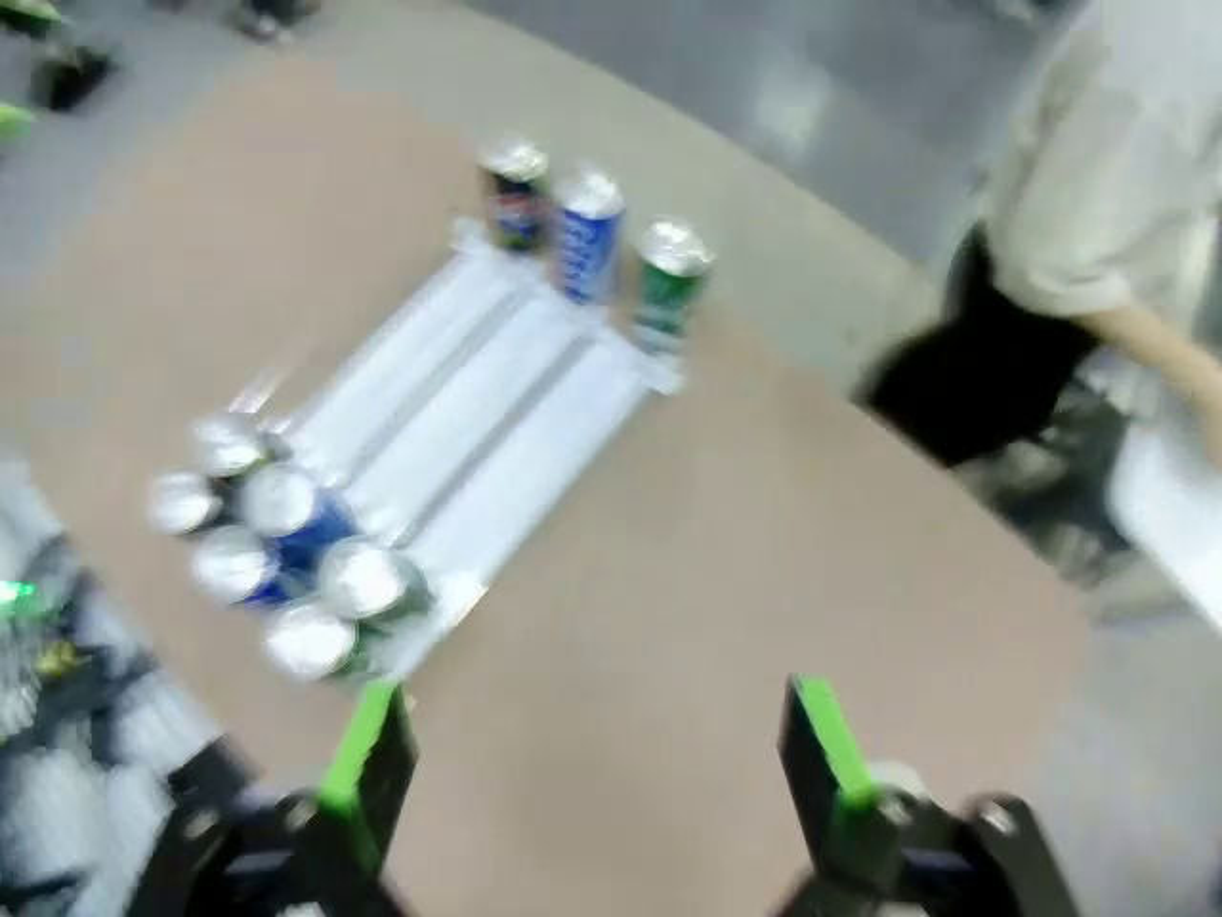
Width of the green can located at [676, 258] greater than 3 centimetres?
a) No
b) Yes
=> b
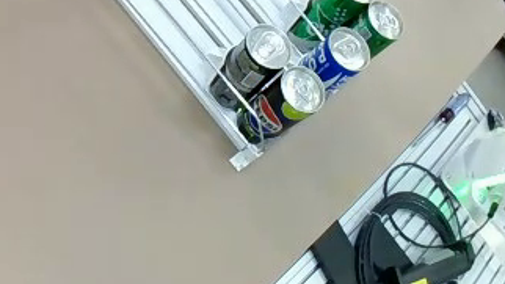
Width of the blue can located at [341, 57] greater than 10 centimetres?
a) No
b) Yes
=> a
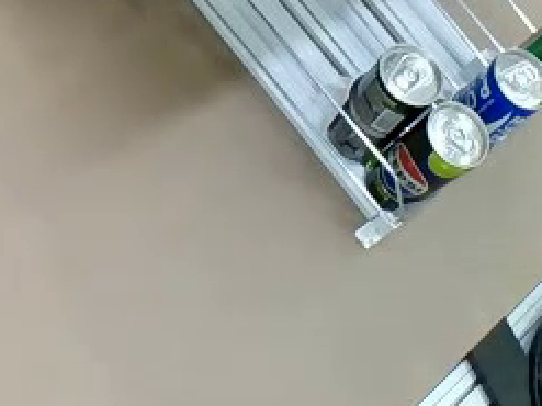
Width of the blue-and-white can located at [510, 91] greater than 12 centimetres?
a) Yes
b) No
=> b
